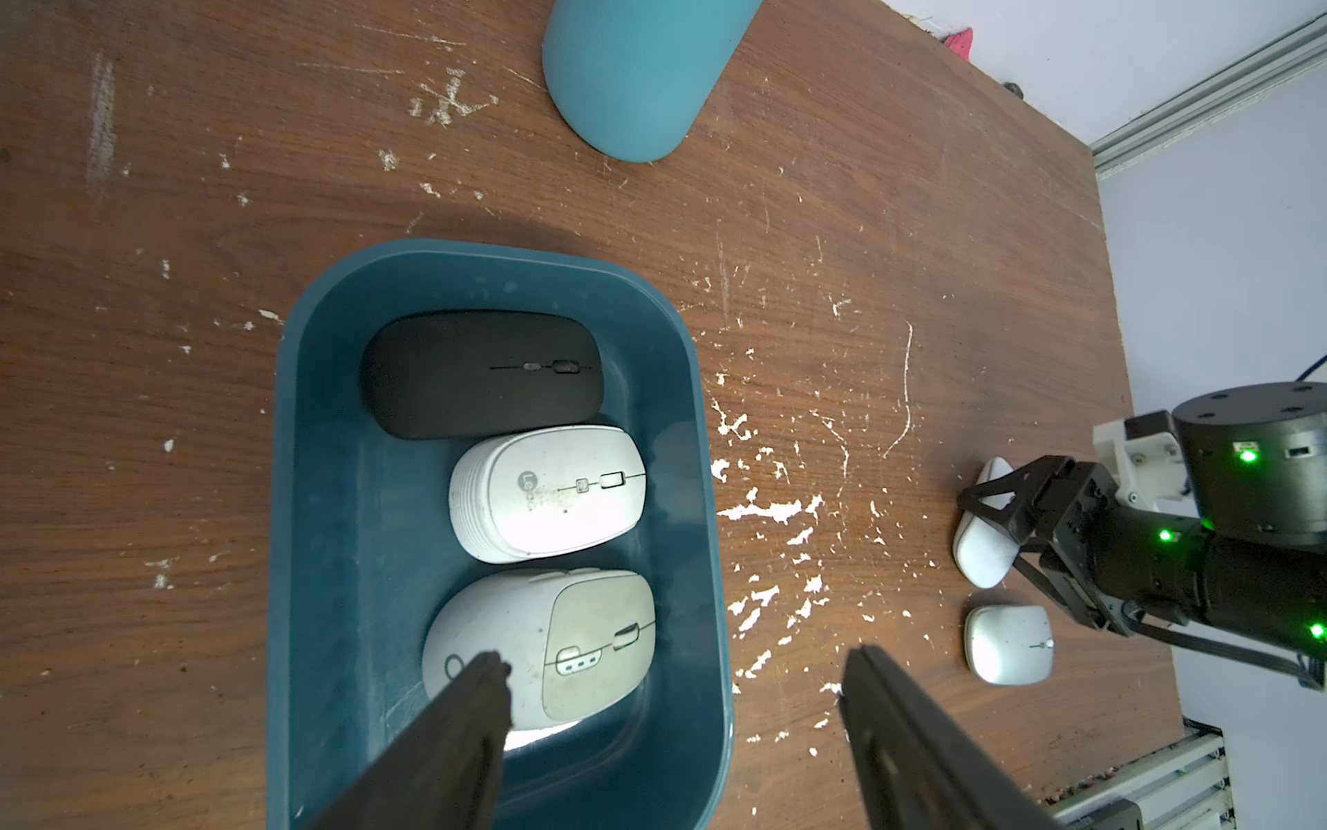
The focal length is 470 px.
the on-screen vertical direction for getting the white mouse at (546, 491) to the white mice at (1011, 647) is down
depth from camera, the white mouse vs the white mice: closer
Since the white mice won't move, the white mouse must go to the right in the image to meet it.
